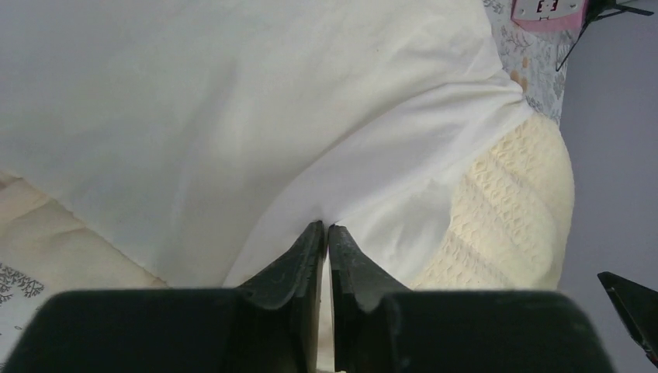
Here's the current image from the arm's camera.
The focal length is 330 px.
Which way, and how far, should the hand shift sideways to be centered on the cream cloth at 232,117? No need to be exact.
left 0.06 meters
Tell me how much farther the gripper must advance to line up with the cream cloth at 232,117. No need to be exact.
0.10 meters
